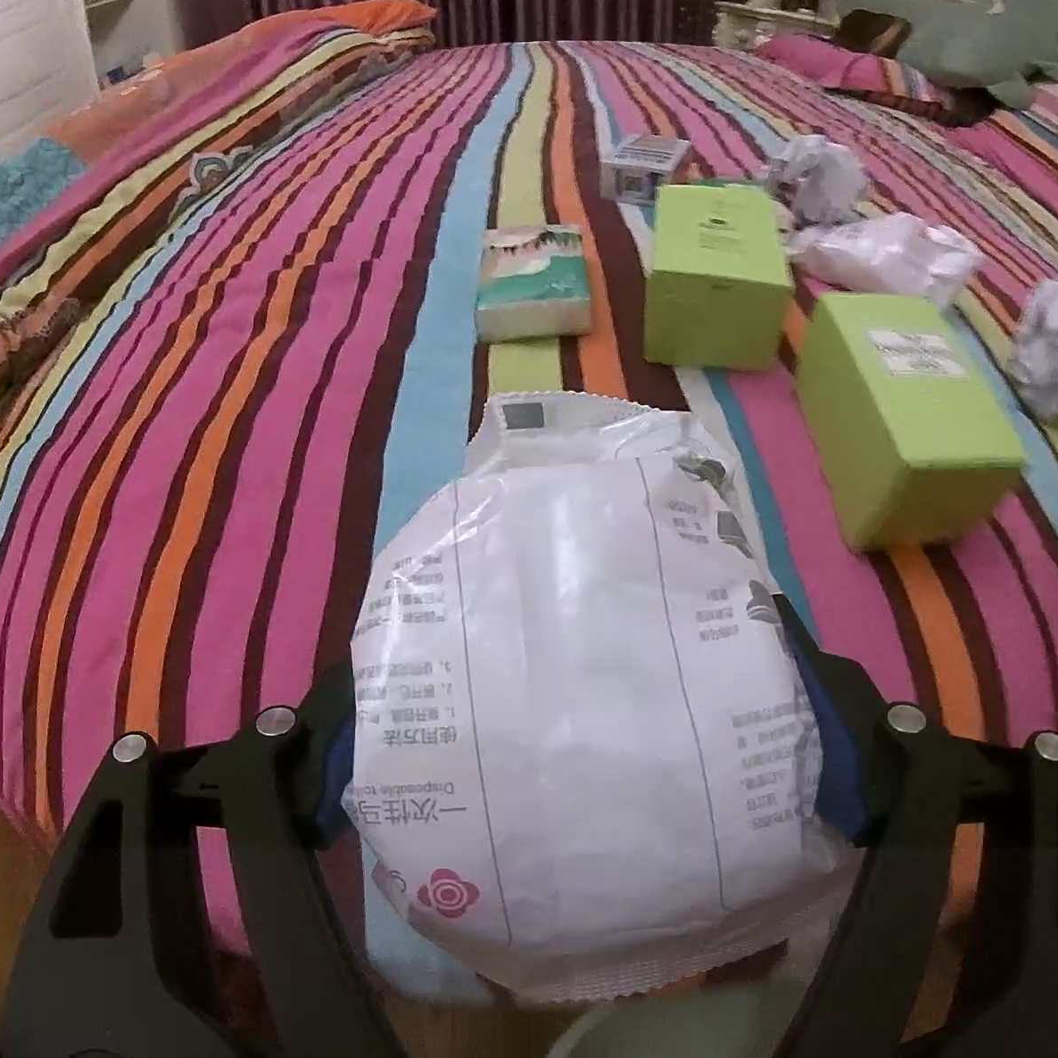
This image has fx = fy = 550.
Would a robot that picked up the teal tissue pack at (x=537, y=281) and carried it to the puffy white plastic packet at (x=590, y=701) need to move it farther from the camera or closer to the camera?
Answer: closer
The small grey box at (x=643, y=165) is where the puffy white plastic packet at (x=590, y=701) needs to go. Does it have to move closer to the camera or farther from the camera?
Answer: farther
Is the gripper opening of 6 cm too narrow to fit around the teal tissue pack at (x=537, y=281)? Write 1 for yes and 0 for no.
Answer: 0
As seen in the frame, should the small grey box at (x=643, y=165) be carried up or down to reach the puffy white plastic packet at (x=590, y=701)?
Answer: down
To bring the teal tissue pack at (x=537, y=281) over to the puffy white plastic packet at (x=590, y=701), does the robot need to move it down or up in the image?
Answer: down
